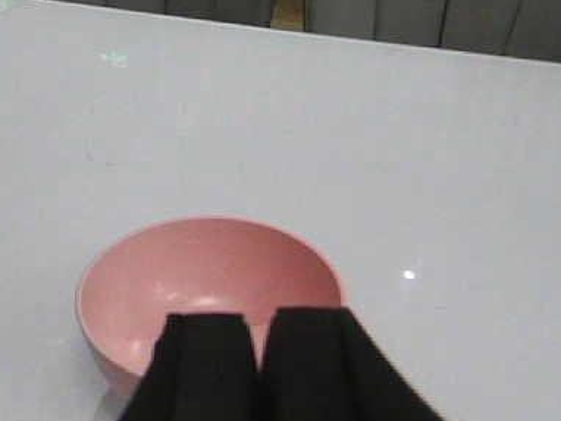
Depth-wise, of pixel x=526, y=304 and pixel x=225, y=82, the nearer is pixel x=526, y=304.
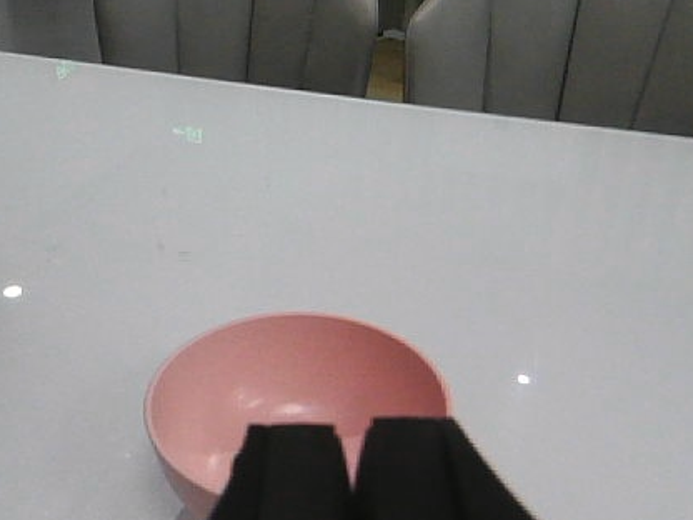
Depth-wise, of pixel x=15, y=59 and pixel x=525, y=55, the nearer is pixel x=15, y=59.
